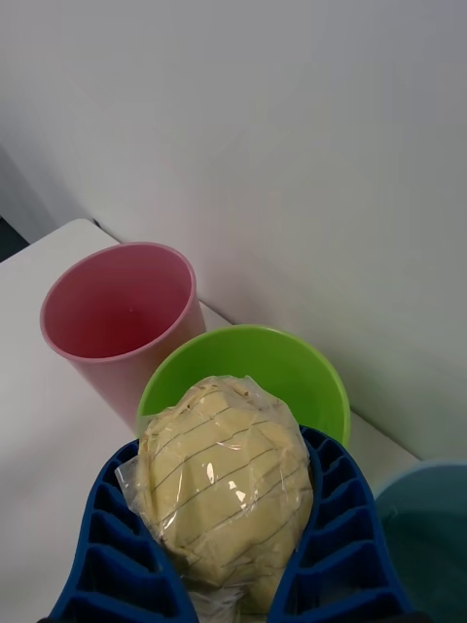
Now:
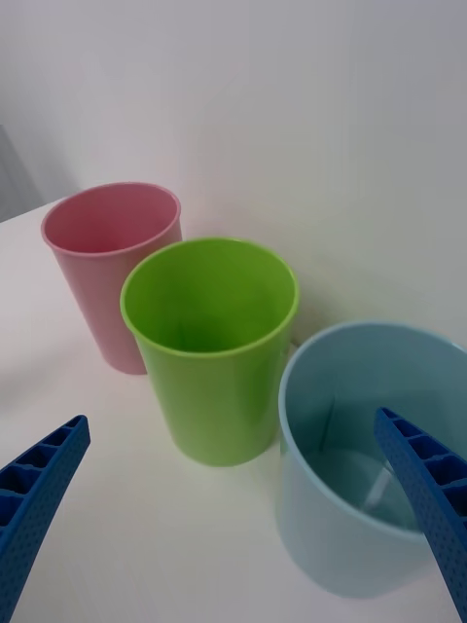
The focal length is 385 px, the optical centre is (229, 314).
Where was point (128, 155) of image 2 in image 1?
[135, 185]
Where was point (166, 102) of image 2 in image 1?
[172, 139]
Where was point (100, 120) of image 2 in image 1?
[101, 146]
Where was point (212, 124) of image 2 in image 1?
[228, 169]
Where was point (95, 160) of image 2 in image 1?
[101, 184]
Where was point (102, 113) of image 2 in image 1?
[102, 140]
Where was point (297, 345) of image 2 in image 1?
hidden
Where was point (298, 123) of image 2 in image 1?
[337, 184]
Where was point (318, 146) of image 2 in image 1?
[364, 214]
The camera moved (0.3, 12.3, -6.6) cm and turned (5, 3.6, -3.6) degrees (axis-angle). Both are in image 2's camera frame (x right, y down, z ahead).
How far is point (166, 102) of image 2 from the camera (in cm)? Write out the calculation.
Match in image 1: (172, 139)
Lens distortion: small
With the camera's turn undone = (172, 139) rotated by (-5, -3.6, 3.6) degrees = (159, 173)
Parallax in y = 173 - 102 = 71 px
Pixels from centre = 173 - 314 = -141 px
Depth = (focal length * move down - pixels from centre * move ahead) / parallax = (385 * 12.3 - (-141) * (-6.6)) / 71 = (4735.5 - 930.6) / 71 = 3804.9 / 71 = 53.6 cm
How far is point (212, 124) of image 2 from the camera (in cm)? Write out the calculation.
Match in image 1: (228, 169)
Lens distortion: small
With the camera's turn undone = (228, 169) rotated by (-5, -3.6, 3.6) degrees = (212, 206)
Parallax in y = 206 - 124 = 82 px
Pixels from centre = 206 - 314 = -108 px
Depth = (focal length * move down - pixels from centre * move ahead) / parallax = (385 * 12.3 - (-108) * (-6.6)) / 82 = (4735.5 - 712.8) / 82 = 4022.7 / 82 = 49.1 cm
